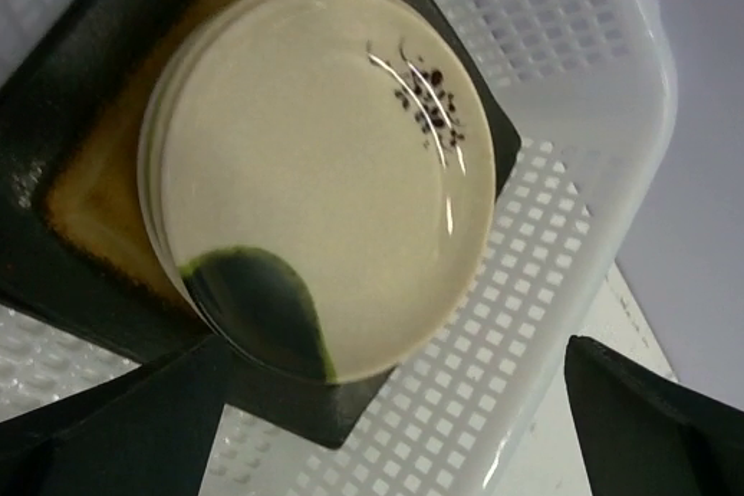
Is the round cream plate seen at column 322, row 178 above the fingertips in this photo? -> Yes.
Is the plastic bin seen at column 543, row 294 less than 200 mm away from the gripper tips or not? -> yes
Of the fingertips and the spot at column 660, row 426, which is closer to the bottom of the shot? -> The spot at column 660, row 426 is nearer the bottom of the shot than the fingertips.
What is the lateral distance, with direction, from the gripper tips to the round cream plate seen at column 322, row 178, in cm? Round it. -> I'd say 3 cm to the left.
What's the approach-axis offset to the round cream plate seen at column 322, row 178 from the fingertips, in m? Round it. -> 0.09 m along the approach axis.
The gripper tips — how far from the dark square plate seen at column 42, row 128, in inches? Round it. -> My estimate: 5 in.
